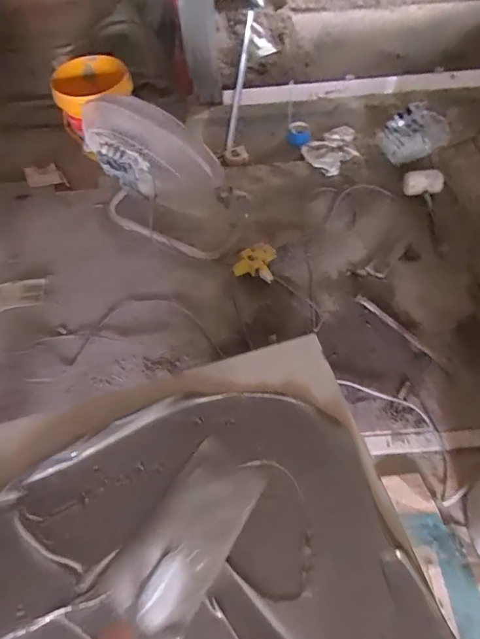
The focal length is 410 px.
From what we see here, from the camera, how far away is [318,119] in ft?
4.917

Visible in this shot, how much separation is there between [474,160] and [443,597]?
1349 millimetres

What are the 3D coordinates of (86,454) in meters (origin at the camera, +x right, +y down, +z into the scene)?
(-0.203, 0.178, 0.537)

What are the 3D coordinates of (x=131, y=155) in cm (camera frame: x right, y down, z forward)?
(-23.8, -36.1, 89.4)

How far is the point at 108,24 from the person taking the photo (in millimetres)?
1391

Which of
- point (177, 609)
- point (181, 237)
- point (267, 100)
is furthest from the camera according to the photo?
point (267, 100)

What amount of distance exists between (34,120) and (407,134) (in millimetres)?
1265

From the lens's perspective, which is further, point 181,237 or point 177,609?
point 181,237

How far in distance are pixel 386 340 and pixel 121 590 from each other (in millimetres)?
809

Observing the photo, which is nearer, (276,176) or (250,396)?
(250,396)

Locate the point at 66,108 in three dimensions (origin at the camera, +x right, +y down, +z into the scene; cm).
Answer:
(-52.3, -63.7, 122.5)

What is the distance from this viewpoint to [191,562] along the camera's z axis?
40.9cm

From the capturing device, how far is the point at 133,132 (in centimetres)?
85.8

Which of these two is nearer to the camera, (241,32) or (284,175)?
(284,175)

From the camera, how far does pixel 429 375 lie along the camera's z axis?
95.9cm

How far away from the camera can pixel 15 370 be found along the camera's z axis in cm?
99.5

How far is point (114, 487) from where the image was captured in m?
0.517

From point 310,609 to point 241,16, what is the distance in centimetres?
211.6

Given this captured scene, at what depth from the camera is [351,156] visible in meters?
1.325

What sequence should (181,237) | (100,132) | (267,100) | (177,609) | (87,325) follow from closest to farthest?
1. (177,609)
2. (100,132)
3. (87,325)
4. (181,237)
5. (267,100)

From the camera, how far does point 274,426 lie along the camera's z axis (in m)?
0.550

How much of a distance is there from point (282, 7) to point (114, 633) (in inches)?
91.94

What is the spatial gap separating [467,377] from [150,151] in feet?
2.919
